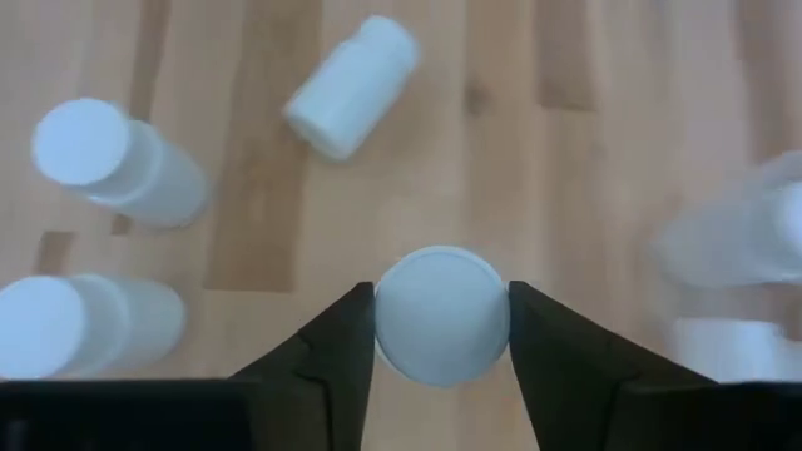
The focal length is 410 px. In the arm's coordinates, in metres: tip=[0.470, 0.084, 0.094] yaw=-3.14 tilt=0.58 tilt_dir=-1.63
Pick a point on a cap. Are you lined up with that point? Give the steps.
Cap: pixel (441, 292)
Going straight down, the gripper lands at: (441, 297)
Gap right in the picture ≈ -0.001 m
Gap up in the picture ≈ 0.001 m
Picture right, in the arm's axes = (cos(yaw), sin(yaw)) = (cos(-3.14), sin(-3.14)) = (-1.000, -0.002)
Picture up, in the arm's axes = (-sin(yaw), cos(yaw)) = (0.002, -1.000)
Move = gap right × picture right + gap up × picture up = -0.001 × (-1.000, -0.002) + 0.001 × (0.002, -1.000) = (0.001, -0.001) m
New position = tip + move = (0.470, 0.084) + (0.001, -0.001) = (0.471, 0.083) m
Distance to move = √(0.001² + (-0.001)²) = 0.001 m
Lined up (within 0.02 m)? 0.001 < 0.02, so yes
